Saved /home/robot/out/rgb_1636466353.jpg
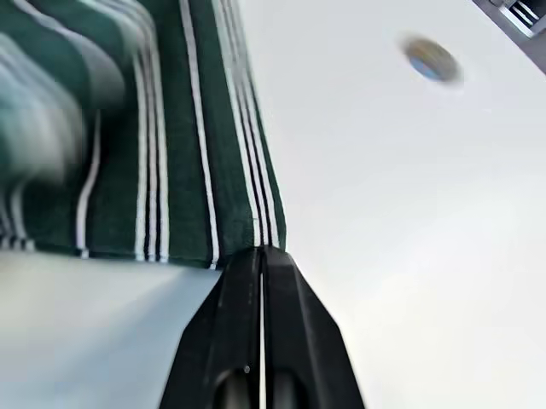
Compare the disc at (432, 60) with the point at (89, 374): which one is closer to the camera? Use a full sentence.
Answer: Between the disc at (432, 60) and the point at (89, 374), the one more in the foreground is the point at (89, 374).
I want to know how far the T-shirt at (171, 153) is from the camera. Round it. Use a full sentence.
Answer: The depth of the T-shirt at (171, 153) is 11 cm.
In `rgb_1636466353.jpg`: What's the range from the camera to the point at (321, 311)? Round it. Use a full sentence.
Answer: The distance between the lens and the point at (321, 311) is 7 cm.
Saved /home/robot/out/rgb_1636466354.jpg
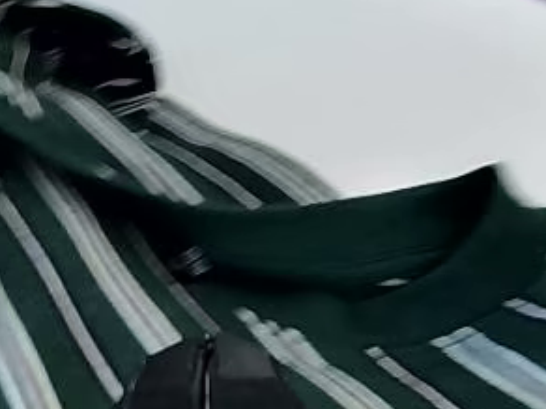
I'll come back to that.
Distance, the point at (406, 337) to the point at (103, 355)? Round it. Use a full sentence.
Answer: The vector from the point at (406, 337) to the point at (103, 355) has a length of 8 cm.
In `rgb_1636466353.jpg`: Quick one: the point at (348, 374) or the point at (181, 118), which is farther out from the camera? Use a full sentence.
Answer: Of the pair the point at (181, 118) and the point at (348, 374), the one farther out is the point at (181, 118).
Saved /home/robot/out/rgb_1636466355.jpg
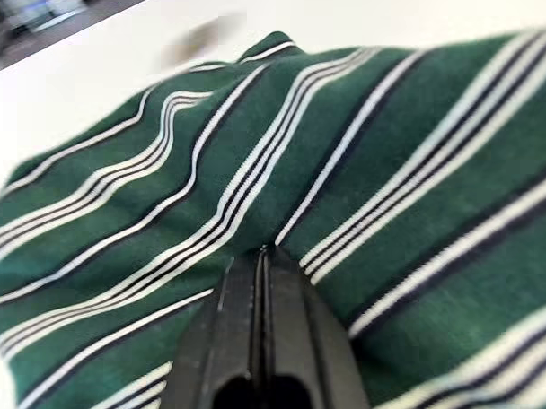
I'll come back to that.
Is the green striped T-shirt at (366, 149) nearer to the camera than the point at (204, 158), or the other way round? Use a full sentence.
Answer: Between the green striped T-shirt at (366, 149) and the point at (204, 158), the nearer to the camera turns out to be the green striped T-shirt at (366, 149).
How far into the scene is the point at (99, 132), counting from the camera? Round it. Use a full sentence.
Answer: The photo places the point at (99, 132) at a depth of 13 cm.
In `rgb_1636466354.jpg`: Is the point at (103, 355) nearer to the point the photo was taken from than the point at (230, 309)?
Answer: Yes
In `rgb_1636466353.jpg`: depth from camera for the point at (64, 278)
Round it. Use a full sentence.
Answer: The distance from the camera to the point at (64, 278) comes out to 10 cm.
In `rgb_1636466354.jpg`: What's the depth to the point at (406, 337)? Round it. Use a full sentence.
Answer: Along the camera's viewing axis, the point at (406, 337) is 16 cm out.
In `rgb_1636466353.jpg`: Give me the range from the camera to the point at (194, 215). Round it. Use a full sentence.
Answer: The distance from the camera to the point at (194, 215) comes out to 10 cm.
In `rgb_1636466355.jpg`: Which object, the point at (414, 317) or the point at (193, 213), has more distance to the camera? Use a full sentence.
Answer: Of the pair the point at (414, 317) and the point at (193, 213), the one farther out is the point at (193, 213).
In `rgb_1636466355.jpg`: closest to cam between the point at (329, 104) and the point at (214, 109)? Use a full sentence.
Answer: Of the point at (329, 104) and the point at (214, 109), the camera is closer to the point at (329, 104).
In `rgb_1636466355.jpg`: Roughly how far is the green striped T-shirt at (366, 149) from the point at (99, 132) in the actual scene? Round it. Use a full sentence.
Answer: The straight-line distance between the green striped T-shirt at (366, 149) and the point at (99, 132) is 12 cm.
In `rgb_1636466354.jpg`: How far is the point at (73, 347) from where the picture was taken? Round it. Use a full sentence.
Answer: The distance from the camera to the point at (73, 347) is 14 cm.
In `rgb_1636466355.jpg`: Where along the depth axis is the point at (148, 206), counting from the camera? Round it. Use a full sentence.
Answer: The distance between the lens and the point at (148, 206) is 11 cm.
